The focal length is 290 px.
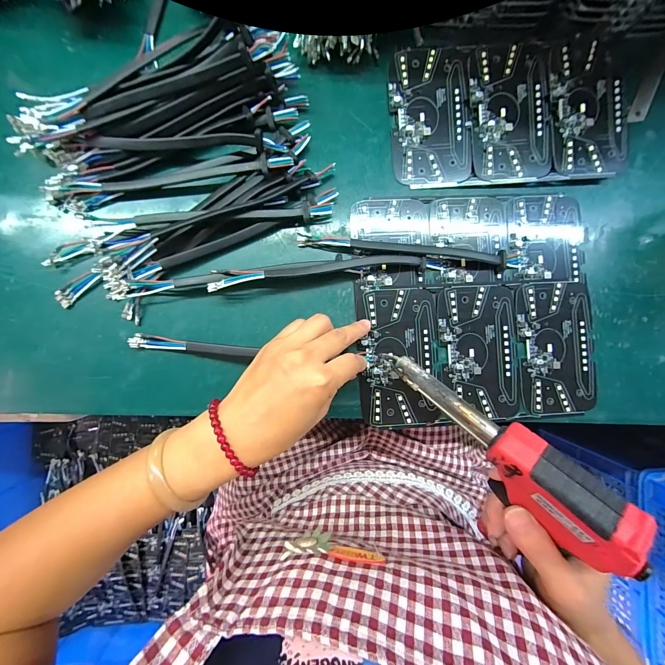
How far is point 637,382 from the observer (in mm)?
297

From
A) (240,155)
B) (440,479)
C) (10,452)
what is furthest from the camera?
(10,452)

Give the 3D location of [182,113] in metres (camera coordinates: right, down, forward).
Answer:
(-0.137, -0.199, 0.267)

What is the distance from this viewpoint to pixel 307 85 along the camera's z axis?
11.25 inches

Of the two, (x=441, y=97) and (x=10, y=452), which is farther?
(x=10, y=452)

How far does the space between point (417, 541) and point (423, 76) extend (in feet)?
1.419

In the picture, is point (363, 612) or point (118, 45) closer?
point (363, 612)

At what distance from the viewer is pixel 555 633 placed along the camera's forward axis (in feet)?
0.566

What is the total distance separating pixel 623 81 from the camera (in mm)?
290

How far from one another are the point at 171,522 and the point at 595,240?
3.168 ft

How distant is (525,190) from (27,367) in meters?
0.502

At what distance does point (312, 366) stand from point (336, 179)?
0.640 ft

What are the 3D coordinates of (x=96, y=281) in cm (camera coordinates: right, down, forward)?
(-21.5, -4.7, 26.7)

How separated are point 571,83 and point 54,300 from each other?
0.534 m

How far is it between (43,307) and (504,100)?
47.8cm

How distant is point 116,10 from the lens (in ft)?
0.927

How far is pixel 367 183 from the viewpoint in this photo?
0.954 ft

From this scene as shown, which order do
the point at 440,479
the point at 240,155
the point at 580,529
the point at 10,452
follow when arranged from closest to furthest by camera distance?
1. the point at 580,529
2. the point at 240,155
3. the point at 440,479
4. the point at 10,452

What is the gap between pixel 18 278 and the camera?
10.57 inches

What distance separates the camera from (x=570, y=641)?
17.2 cm

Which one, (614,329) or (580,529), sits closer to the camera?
(580,529)

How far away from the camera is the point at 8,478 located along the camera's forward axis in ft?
2.151

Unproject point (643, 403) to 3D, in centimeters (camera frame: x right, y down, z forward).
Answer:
(31.4, 7.2, 29.7)
